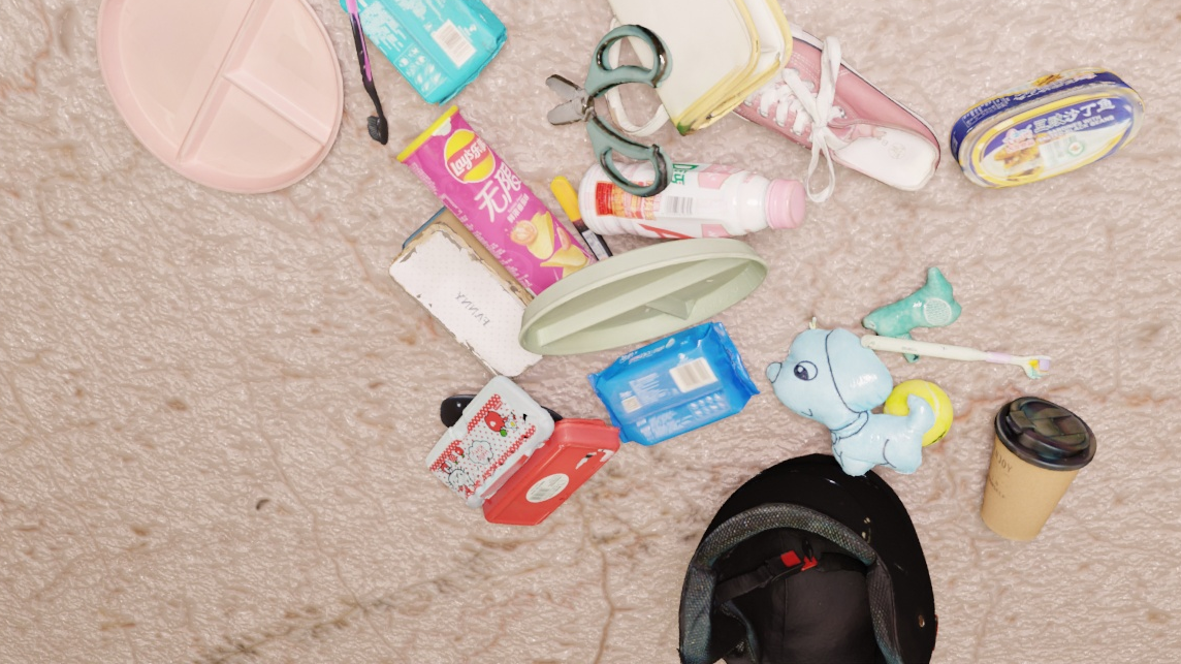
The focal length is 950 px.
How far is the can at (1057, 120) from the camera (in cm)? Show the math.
Edges: (957, 162), (1135, 93)
True size parallel to the image plane ≈ 16.0 cm
Size in pixels = √((1135 − 957)² + (162 − 93)²) = 191 px
Distance = focal length × true size / size in pixels = 950 × 16.0 / 191 = 79.6 cm
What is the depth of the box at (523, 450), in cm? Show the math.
Edges: (442, 404), (594, 473)
True size parallel to the image plane ≈ 17.5 cm
Size in pixels = √((594 − 442)² + (473 − 404)²) = 167 px
Distance = focal length × true size / size in pixels = 950 × 17.5 / 167 = 99.6 cm
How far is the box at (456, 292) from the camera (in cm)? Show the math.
Edges: (411, 235), (538, 362)
True size parallel to the image plane ≈ 17.5 cm
Size in pixels = √((538 − 411)² + (362 − 235)²) = 180 px
Distance = focal length × true size / size in pixels = 950 × 17.5 / 180 = 92.4 cm
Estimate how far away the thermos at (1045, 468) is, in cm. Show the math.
Edges: (1069, 409), (986, 525)
True size parallel to the image plane ≈ 14.0 cm
Size in pixels = √((1069 − 986)² + (525 − 409)²) = 143 px
Distance = focal length × true size / size in pixels = 950 × 14.0 / 143 = 93.0 cm
